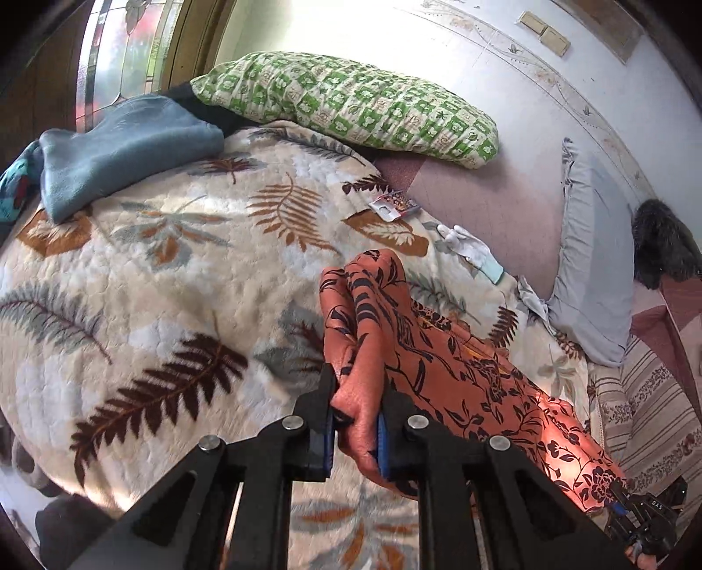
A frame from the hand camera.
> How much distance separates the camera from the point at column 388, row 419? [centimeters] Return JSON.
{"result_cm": 8.2}
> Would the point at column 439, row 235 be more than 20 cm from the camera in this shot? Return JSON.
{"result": true}
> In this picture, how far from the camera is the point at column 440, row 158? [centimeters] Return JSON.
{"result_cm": 49.1}
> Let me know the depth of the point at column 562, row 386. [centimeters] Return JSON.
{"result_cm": 42.4}
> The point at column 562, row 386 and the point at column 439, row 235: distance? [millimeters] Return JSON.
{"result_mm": 432}
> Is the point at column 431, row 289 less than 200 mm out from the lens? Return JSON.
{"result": false}
